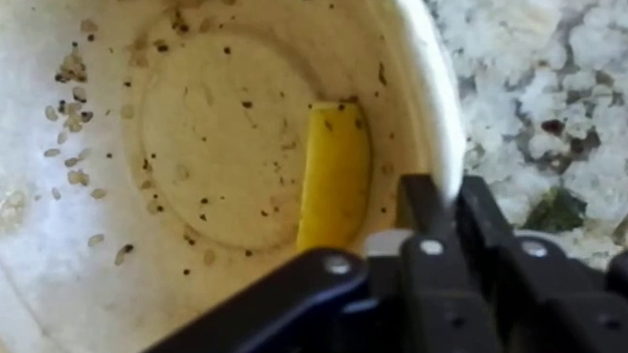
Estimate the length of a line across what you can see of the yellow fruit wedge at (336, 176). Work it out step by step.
Actual size ≈ 2.1 cm
Edges: (304, 174), (371, 180)
Size in the image = √((371 - 304)² + (180 - 174)²) = 67 px
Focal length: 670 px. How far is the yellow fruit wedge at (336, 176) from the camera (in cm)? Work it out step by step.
Distance from the camera = focal length · actual size / size in the image = 670 · 2.1 / 67 = 21.0 cm
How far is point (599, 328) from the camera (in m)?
0.097
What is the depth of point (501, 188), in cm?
22.7
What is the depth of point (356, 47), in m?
0.196
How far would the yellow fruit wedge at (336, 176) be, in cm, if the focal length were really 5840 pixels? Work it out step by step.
Distance from the camera = focal length · actual size / size in the image = 5840 · 2.1 / 67 = 183.0 cm
